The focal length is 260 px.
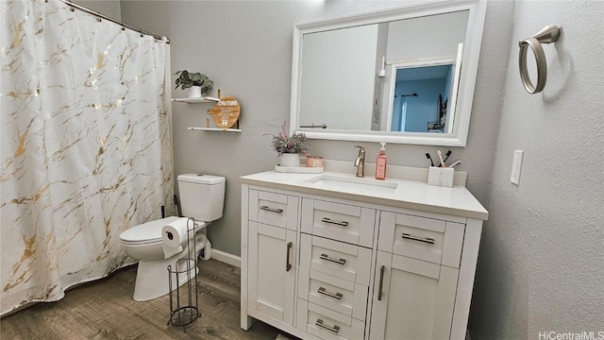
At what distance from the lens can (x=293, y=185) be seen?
1.26 meters

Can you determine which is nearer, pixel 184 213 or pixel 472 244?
pixel 472 244

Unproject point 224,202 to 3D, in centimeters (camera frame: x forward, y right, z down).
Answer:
(221, -66, 27)

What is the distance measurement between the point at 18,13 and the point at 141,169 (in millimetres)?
1137

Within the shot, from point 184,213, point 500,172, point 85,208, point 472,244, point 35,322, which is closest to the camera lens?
point 472,244

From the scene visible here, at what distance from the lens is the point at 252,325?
1562 mm

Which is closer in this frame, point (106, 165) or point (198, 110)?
point (106, 165)

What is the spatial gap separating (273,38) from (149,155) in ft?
4.54

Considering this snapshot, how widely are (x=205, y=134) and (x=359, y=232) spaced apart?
65.1 inches

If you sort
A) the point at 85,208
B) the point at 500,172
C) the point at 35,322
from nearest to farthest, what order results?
the point at 500,172 → the point at 35,322 → the point at 85,208

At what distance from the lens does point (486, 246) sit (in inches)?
51.3

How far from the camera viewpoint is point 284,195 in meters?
1.31

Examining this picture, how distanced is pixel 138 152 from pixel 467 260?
230 centimetres

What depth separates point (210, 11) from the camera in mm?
2078

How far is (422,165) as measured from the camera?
1.50 meters

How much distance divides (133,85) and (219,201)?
44.3 inches

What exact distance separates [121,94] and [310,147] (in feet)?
4.91

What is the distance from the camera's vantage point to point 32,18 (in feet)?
4.89

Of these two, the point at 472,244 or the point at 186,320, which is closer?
the point at 472,244

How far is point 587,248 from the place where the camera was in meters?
0.58

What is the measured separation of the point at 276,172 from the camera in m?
1.67

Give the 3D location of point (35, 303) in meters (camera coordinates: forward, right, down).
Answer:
(1.67, -1.70, 0.85)

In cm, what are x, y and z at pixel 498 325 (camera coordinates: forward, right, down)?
(105, 79, 62)
